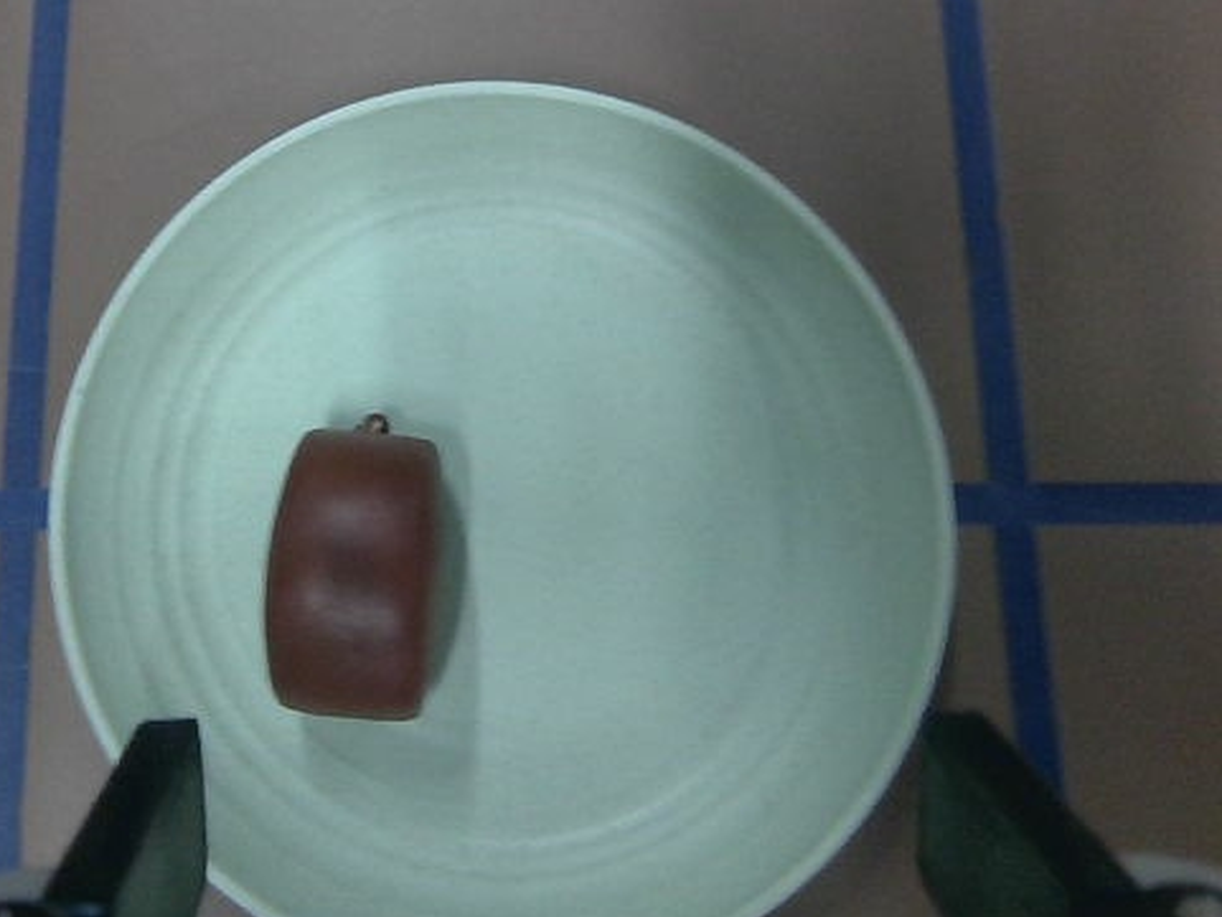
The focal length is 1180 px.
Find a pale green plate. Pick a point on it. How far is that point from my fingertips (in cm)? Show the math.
Where the fingertips would meet: at (552, 743), depth ≈ 16.0 cm
Pale green plate: at (666, 392), depth ≈ 29.2 cm
Ahead = object depth − fingertip depth = 29.2 − 16.0 = 13.2 cm
Right of the fingertips ≈ 3.8 cm
Down from the fingertips ≈ -3.9 cm
Total distance = √(ahead² + right² + down²) = √(13.2² + 3.8² + (-3.9)²) = 14.3 cm
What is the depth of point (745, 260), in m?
0.285
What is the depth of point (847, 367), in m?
0.275
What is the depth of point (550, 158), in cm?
29.1
